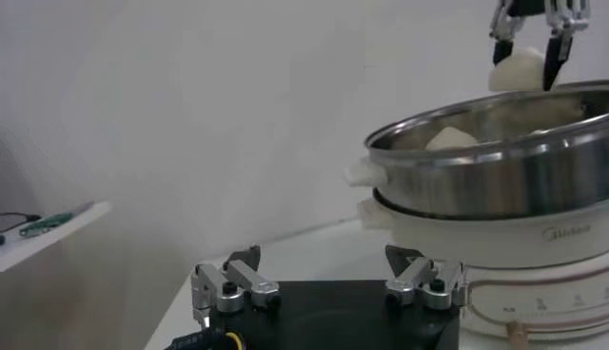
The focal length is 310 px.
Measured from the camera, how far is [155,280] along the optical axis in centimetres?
76.1

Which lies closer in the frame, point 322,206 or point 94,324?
point 322,206

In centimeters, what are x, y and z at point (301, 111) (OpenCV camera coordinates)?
(-1.4, -14.3, 67.7)

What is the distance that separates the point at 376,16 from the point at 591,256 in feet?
1.796

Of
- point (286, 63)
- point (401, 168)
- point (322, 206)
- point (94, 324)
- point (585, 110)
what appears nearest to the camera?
point (401, 168)

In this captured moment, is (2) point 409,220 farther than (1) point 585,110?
No

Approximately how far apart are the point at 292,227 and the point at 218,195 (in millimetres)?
187

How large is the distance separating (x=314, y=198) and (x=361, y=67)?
30.4cm

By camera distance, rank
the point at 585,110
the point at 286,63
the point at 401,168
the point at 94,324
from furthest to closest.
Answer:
the point at 94,324, the point at 286,63, the point at 585,110, the point at 401,168

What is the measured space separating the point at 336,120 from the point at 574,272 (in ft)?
1.603

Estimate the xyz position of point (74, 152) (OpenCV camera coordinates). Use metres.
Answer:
(-0.518, -0.056, 0.688)

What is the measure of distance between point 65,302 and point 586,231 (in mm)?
1019

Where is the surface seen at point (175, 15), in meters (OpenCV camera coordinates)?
(-0.268, -0.329, 0.629)

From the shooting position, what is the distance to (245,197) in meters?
0.719

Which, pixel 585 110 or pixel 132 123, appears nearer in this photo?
pixel 585 110

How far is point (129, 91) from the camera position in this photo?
0.661 m

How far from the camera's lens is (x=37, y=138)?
680mm

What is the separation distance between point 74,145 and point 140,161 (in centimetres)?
14.6

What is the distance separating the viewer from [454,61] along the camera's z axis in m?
0.656

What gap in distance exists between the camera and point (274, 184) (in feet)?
2.342

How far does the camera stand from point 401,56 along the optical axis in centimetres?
65.3

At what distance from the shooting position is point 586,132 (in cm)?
24.6

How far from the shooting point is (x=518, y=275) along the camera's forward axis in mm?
295
